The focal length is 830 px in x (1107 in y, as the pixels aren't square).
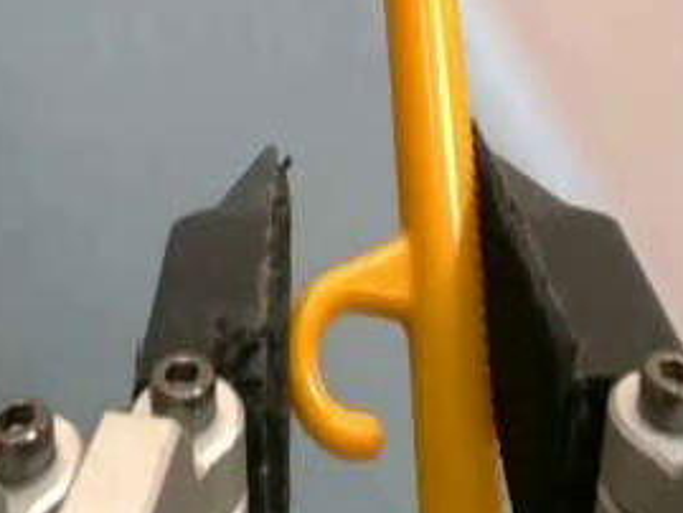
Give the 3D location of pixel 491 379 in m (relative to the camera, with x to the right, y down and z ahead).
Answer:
(0.023, 0.014, 0.126)

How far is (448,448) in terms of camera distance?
0.125 m

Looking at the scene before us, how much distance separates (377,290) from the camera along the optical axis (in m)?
0.129

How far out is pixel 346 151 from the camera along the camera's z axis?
46.3 cm

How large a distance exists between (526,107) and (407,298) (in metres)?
0.340

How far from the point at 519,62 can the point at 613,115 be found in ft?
0.462

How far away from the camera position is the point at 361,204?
1.515 ft

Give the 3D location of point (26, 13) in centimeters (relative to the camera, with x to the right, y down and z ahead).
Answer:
(-19.6, -11.3, 50.1)

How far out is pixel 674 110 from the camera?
559mm

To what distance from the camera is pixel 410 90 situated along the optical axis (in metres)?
0.135

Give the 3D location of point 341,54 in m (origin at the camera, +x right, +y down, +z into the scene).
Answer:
(0.000, -0.085, 0.462)

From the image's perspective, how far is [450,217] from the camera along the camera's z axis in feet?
0.423

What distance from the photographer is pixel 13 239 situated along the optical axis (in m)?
0.507

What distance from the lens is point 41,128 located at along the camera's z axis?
19.75 inches
